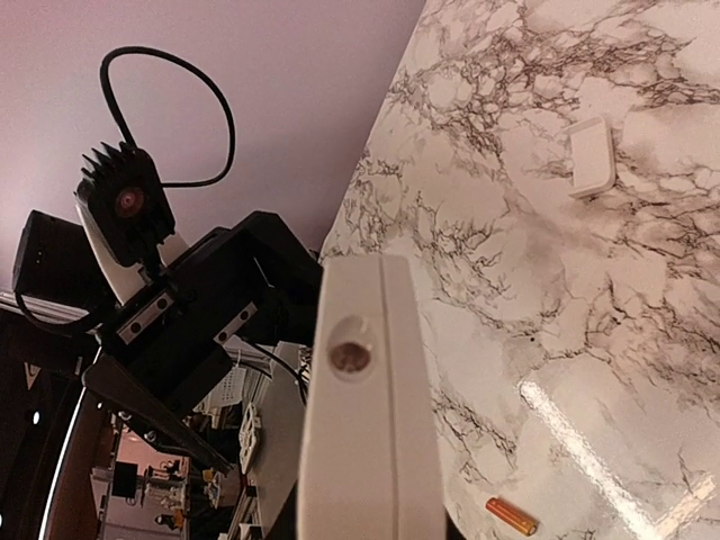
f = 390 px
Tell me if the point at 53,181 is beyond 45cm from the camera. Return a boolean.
true

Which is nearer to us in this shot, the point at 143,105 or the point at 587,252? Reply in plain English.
The nearer one is the point at 587,252.

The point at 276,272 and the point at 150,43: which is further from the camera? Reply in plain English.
The point at 150,43 is deeper.

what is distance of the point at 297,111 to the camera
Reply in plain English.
That's 66.1cm.

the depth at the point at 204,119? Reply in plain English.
62.5cm, roughly.

